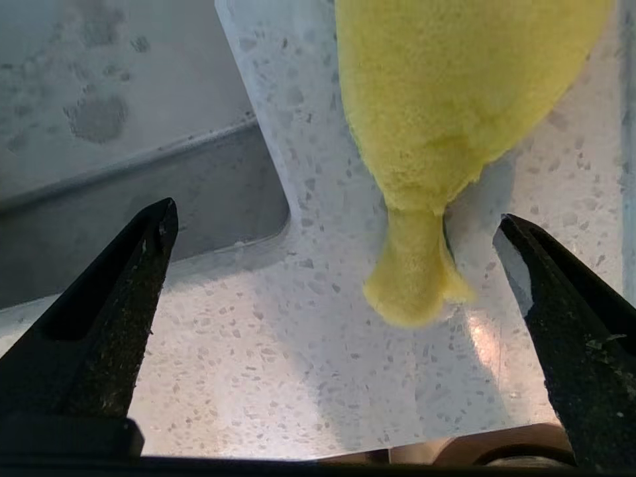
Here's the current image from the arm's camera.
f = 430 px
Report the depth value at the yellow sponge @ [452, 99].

Around 11 centimeters

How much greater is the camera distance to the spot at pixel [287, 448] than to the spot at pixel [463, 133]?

Around 8 centimeters

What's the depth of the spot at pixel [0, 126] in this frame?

Around 33 centimeters

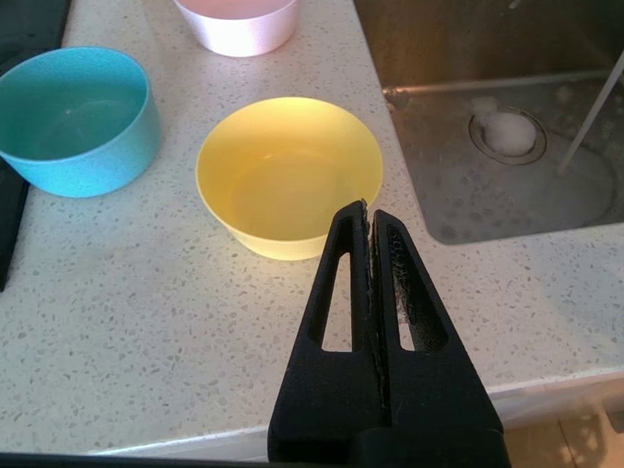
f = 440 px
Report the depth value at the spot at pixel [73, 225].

Around 32 centimeters

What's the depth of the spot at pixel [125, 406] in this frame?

Around 26 centimeters

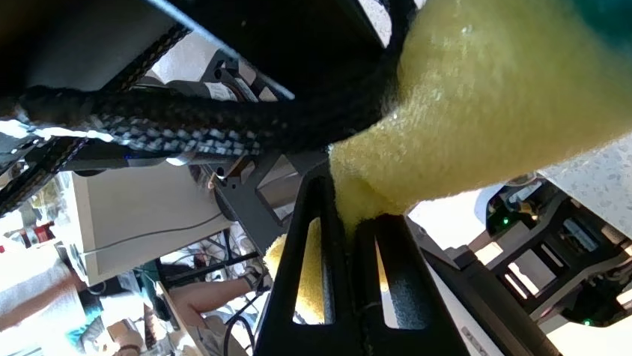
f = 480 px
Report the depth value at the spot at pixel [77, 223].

Around 146 centimeters

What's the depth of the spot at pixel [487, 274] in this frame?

Around 52 centimeters

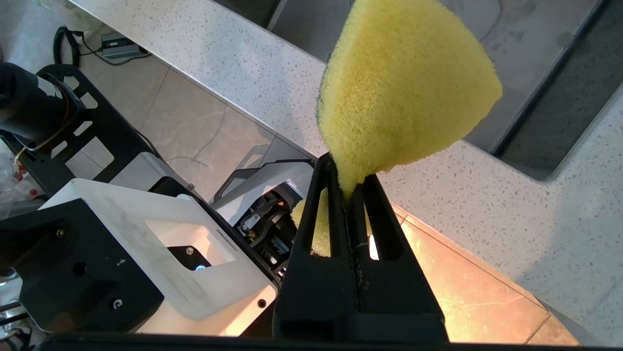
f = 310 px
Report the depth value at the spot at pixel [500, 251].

Around 33 centimeters

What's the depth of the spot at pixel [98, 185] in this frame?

Around 25 centimeters

